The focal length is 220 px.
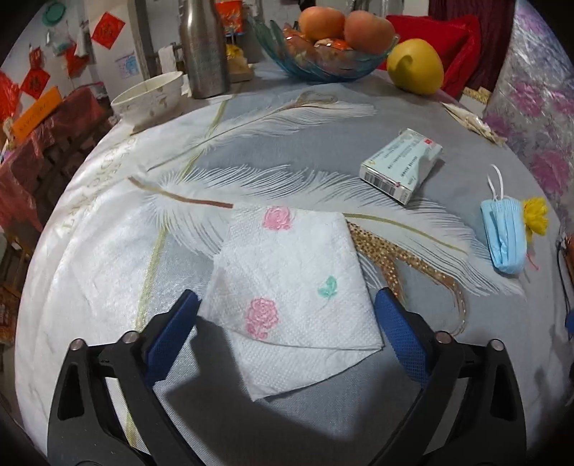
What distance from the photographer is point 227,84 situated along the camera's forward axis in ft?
0.978

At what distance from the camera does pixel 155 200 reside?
0.158 metres

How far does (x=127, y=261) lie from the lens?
0.412 ft

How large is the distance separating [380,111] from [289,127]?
5.70 inches

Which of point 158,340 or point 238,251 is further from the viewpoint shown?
point 238,251

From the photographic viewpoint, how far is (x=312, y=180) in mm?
167

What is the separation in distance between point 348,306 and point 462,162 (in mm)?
237

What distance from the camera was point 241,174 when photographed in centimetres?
17.2

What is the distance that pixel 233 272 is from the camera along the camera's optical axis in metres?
0.123

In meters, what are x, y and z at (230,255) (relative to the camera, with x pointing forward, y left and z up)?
(0.130, 0.035, -0.015)

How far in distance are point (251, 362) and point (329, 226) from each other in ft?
0.302

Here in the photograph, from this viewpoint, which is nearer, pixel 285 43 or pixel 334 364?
pixel 334 364

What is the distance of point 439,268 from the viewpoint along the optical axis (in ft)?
0.399

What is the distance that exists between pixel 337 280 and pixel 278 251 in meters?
0.039

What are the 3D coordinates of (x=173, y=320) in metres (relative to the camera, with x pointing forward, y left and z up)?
(0.081, 0.049, -0.039)

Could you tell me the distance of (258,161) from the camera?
0.597ft

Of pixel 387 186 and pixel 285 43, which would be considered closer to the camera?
pixel 387 186
